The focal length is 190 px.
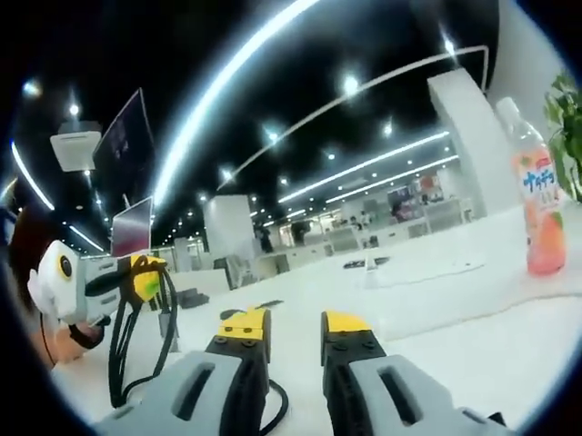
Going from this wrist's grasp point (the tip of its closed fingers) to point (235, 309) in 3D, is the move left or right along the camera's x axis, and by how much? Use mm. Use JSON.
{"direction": "left", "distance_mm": 168}

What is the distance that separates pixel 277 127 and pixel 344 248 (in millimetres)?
2322

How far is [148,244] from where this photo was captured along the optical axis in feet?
1.81

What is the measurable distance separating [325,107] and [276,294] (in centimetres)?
284.8

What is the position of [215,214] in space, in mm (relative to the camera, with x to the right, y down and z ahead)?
(-2167, -91, 4414)

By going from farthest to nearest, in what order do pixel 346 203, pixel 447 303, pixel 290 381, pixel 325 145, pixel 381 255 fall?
pixel 346 203 → pixel 325 145 → pixel 381 255 → pixel 447 303 → pixel 290 381

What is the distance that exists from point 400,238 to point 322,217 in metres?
2.92

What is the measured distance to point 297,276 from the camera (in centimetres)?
67.2

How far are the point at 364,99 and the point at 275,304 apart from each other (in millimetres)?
3389

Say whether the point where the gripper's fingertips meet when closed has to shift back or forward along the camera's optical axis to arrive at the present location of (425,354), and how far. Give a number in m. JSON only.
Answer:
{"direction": "back", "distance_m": 0.025}

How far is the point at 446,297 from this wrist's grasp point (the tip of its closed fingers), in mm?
185

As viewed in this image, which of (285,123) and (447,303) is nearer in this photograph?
(447,303)

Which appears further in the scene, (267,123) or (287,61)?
(267,123)

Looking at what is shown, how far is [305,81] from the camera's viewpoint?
2.21 metres

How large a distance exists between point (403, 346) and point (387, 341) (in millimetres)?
20

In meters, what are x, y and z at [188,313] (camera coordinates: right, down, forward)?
(-0.287, 0.241, 0.378)

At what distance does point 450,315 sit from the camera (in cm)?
13.8

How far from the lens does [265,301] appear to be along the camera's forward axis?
423 millimetres

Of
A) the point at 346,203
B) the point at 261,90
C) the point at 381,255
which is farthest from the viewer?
the point at 346,203

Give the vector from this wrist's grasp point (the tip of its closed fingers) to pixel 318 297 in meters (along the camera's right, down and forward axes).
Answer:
(0.022, 0.107, 0.242)

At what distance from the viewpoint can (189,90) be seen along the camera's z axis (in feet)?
5.46

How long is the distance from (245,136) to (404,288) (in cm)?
348.1

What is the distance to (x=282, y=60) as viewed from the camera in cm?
178.3

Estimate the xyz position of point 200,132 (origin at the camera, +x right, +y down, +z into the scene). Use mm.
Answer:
(-1699, -1438, 2639)

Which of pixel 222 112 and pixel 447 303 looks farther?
pixel 222 112

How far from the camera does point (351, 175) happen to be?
16.304ft

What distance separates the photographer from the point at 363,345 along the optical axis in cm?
7.0
